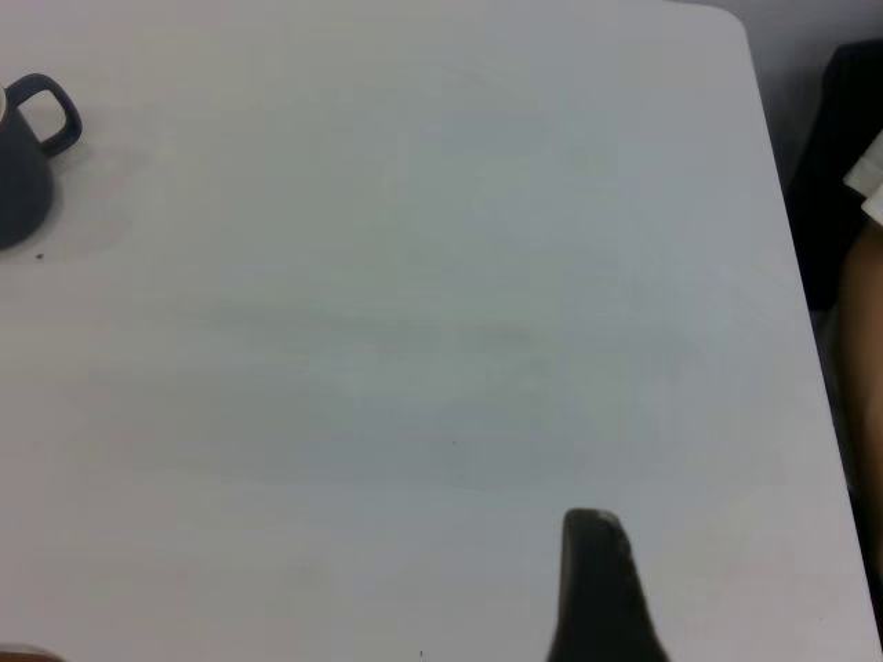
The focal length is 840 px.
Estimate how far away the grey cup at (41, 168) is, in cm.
53.8
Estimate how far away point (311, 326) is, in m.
0.535
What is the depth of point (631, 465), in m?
0.500
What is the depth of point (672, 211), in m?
0.603
